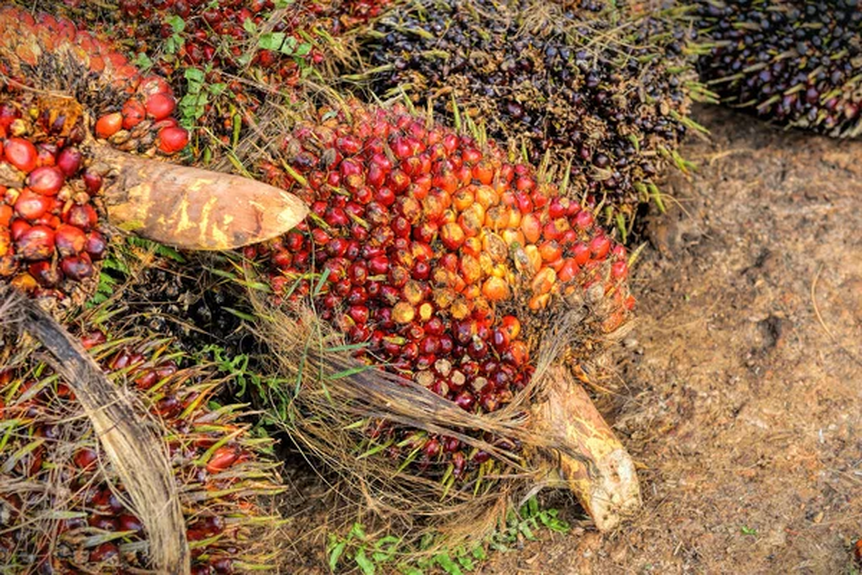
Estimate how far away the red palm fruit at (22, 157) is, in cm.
215.0
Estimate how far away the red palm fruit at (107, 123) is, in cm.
241.6
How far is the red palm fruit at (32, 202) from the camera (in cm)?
214.6
